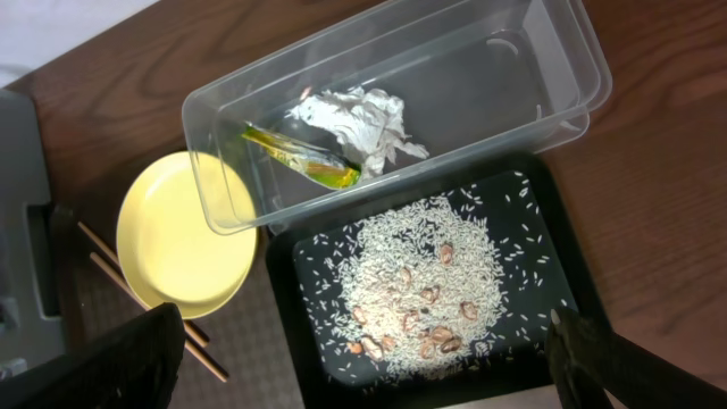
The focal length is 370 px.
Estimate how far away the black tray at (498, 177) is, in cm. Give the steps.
True span ≈ 28.5 cm
Edge pixels: (287, 335), (579, 255)
Span in the image = sqrt((579 - 287)^2 + (335 - 255)^2) = 303 px
Distance from the camera = focal length * true span / span in the image = 370 * 28.5 / 303 = 34.8 cm
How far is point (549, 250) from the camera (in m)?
0.330
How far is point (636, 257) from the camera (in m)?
0.314
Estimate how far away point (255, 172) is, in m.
0.400
